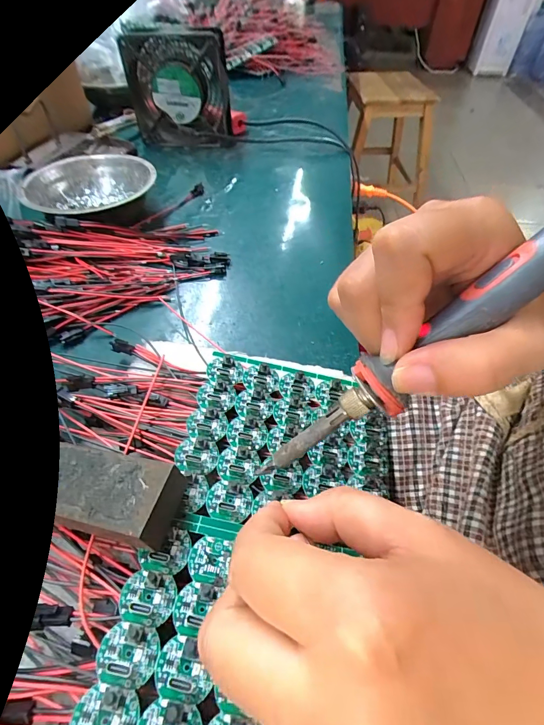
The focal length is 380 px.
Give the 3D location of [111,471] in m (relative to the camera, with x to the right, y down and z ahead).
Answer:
(-0.070, 0.047, 0.167)

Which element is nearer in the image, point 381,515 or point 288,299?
point 381,515

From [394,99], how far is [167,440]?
1.596 m

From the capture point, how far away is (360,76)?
4.791 ft

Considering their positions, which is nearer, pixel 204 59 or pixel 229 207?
pixel 229 207

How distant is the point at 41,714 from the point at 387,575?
142mm

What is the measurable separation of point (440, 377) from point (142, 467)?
12.7 cm

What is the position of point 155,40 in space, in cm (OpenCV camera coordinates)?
(-13.1, -36.4, 43.5)

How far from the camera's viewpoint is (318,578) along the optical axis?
10.0 cm

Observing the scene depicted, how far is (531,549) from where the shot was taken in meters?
0.228

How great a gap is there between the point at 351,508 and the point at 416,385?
0.169 feet

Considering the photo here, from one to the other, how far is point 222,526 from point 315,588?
0.284 ft

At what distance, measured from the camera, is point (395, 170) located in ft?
6.167

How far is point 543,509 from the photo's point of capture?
238 mm

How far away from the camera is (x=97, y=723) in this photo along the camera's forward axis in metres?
0.128

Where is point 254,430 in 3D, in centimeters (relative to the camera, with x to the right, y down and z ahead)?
(-1.0, 3.7, 20.7)

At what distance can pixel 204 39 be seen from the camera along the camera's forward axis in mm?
436

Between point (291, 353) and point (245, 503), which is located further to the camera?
point (291, 353)

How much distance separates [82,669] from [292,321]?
23.4cm

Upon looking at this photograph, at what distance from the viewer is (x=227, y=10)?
76.4 centimetres

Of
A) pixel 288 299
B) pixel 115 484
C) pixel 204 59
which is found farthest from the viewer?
pixel 204 59

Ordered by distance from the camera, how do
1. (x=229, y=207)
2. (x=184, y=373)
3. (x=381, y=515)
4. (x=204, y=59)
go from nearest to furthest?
(x=381, y=515)
(x=184, y=373)
(x=229, y=207)
(x=204, y=59)

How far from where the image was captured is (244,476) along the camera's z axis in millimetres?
192
